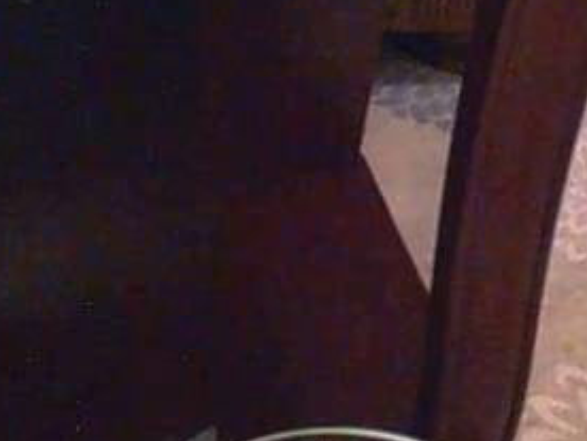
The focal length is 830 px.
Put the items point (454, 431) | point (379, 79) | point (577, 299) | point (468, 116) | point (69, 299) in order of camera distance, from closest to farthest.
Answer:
1. point (468, 116)
2. point (454, 431)
3. point (69, 299)
4. point (577, 299)
5. point (379, 79)

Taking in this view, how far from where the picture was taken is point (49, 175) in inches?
29.77

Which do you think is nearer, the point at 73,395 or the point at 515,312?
the point at 515,312

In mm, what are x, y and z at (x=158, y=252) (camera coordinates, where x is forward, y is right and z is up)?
(743, -116, -28)

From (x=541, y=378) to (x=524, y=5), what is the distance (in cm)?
45.7

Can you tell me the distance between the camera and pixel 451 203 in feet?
1.62

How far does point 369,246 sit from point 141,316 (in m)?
0.23

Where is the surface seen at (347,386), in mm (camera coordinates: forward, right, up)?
(654, 44, -132)

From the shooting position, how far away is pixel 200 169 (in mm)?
812

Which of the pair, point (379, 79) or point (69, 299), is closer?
point (69, 299)

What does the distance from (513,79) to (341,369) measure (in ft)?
1.01

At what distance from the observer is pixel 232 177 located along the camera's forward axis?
833 millimetres

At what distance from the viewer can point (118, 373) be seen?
64.1cm

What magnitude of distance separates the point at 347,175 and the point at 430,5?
356 millimetres

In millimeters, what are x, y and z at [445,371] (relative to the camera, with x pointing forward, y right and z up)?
(534, 100, -99)

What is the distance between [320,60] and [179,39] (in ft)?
0.45

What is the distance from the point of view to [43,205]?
2.494 ft

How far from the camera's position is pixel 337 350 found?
68.2 centimetres

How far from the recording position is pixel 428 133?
107.9cm

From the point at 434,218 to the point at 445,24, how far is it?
0.32 metres

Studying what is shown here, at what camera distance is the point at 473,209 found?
48.3 cm

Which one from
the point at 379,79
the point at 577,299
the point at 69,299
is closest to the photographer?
the point at 69,299

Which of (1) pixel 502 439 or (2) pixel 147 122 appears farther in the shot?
(2) pixel 147 122
